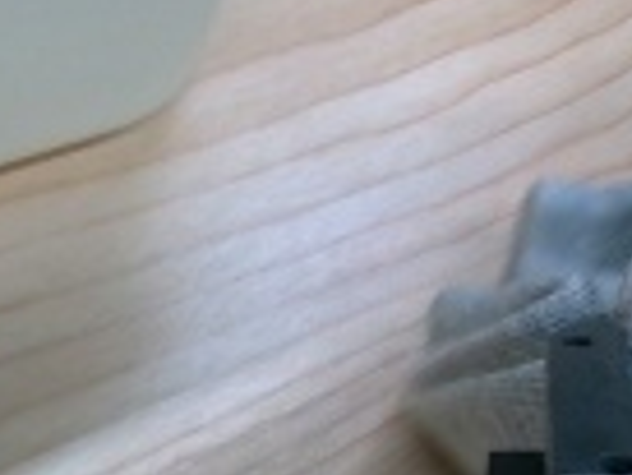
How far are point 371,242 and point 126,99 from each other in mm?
42

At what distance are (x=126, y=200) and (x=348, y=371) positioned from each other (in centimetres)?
4.1

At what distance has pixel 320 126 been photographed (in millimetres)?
178

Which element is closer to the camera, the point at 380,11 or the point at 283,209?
the point at 283,209

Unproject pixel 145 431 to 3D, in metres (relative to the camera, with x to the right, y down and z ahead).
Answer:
(-0.022, 0.026, 0.140)

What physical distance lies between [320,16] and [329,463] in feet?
0.287

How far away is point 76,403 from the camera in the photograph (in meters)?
0.140

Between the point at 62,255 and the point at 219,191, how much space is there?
0.086 feet

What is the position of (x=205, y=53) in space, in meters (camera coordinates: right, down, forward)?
(-0.017, -0.030, 0.179)

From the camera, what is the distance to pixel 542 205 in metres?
0.178

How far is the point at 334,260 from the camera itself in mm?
163

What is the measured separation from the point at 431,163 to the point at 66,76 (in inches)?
2.57

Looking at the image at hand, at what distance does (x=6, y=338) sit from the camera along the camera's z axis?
0.142 metres

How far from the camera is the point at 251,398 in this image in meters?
0.146

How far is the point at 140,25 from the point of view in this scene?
14.2 cm

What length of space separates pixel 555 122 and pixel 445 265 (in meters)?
0.046

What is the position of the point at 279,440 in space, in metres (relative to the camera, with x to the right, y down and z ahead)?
(-0.005, 0.029, 0.144)

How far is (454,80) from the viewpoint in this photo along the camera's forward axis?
0.194 metres

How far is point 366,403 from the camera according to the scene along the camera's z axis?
15.1 centimetres
